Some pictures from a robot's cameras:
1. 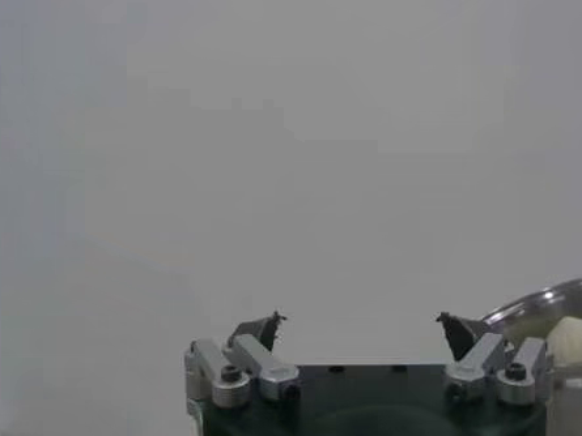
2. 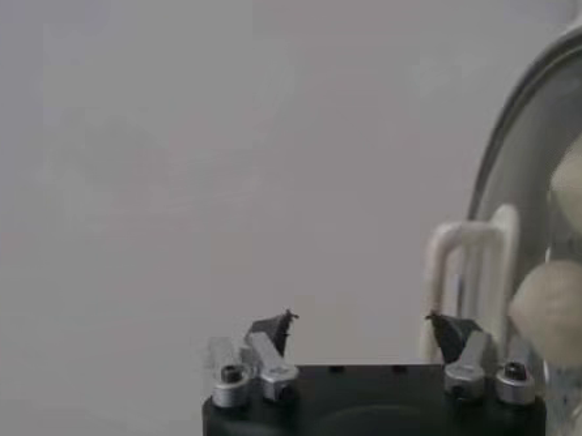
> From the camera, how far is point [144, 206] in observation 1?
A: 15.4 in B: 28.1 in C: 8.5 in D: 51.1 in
B
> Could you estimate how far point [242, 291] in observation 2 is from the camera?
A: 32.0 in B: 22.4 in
B
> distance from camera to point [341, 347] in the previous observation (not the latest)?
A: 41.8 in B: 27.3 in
B
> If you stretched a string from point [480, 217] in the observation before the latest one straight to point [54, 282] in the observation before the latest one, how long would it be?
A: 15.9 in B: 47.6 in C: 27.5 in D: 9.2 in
C
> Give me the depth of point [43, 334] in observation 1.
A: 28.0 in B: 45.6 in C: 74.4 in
A
